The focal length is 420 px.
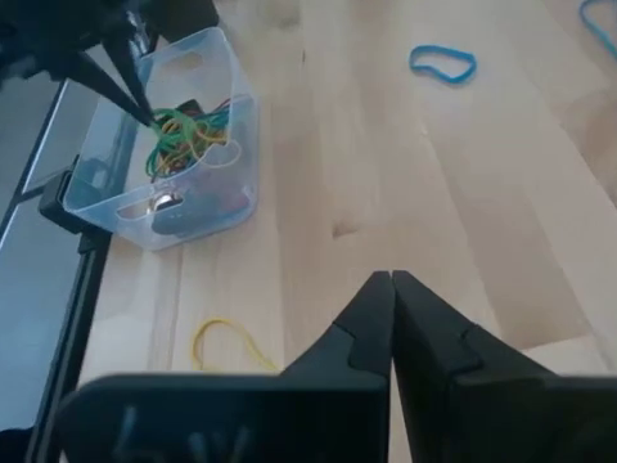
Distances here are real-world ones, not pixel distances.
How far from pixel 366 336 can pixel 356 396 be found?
0.124 feet

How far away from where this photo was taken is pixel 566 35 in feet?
1.121

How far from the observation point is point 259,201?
1.253 feet

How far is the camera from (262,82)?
1.586ft

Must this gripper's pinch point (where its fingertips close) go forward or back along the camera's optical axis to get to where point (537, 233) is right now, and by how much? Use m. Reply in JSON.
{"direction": "forward", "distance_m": 0.154}

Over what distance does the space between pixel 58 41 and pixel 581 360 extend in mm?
395

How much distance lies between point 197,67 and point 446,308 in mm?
477

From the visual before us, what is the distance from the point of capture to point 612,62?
12.12 inches

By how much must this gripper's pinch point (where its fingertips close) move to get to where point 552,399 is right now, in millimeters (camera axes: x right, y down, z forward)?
(2, -3, -72)

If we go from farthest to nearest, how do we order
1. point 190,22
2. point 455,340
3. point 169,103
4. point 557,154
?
point 190,22
point 169,103
point 557,154
point 455,340

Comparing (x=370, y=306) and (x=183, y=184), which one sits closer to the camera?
(x=370, y=306)

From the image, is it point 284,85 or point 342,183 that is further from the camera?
point 284,85

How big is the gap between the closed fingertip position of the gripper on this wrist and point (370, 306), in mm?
25

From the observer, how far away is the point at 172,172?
39.8 centimetres

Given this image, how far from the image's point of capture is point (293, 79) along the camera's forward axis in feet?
1.523

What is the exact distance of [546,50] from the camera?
1.118 feet

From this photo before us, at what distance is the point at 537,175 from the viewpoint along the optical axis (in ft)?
0.930

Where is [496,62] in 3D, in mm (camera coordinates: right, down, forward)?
(169, -151, 357)

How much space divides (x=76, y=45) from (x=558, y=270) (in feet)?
1.190

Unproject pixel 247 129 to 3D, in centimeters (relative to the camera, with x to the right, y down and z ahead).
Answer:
(-5.7, -9.7, 40.2)

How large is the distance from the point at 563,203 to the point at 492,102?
0.377 ft

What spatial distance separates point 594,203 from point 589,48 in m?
0.158

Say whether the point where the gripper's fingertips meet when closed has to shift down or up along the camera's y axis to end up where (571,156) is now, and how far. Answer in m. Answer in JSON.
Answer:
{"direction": "up", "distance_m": 0.072}

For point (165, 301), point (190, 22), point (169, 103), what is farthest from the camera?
point (190, 22)

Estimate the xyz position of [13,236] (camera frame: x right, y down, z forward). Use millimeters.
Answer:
(-1395, 21, 2104)

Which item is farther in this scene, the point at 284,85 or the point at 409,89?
the point at 284,85

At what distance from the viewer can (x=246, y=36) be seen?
0.559m
